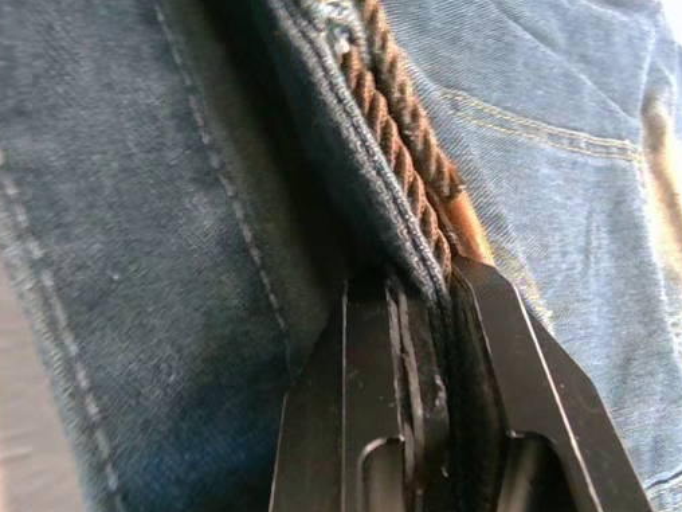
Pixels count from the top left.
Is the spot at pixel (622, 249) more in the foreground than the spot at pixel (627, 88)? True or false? true
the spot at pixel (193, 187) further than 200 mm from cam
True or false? false
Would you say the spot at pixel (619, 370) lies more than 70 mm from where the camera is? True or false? true
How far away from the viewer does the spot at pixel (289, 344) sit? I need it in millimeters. 92
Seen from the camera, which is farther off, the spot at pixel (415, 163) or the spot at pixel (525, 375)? spot at pixel (415, 163)
